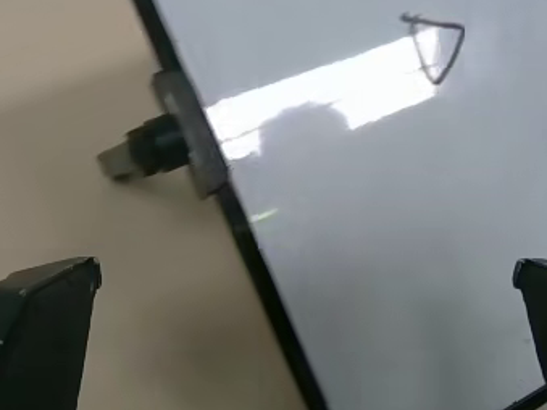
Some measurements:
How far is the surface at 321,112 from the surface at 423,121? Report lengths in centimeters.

2.7 cm.

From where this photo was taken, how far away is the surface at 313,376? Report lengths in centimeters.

14.6 cm.

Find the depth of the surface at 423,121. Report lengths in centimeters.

16.3 cm.

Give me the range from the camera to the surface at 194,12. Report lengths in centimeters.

15.3 cm.

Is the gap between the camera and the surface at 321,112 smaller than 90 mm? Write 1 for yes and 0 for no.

0

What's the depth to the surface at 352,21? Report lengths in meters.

0.163 m.

